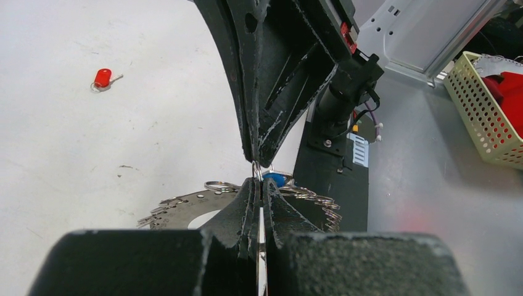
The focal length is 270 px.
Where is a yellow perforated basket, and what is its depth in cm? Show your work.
Pixel: (498, 142)
Opposite edges: (465, 124), (499, 107)
Size in pixels = √((499 − 465)² + (124 − 107)²) = 38 px
Real size ≈ 7.6 cm
Distance from the camera = focal length × real size ÷ size in pixels = 270 × 7.6 ÷ 38 = 54.0 cm
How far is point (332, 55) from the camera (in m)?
0.159
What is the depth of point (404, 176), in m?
0.482
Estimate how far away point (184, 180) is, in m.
0.375
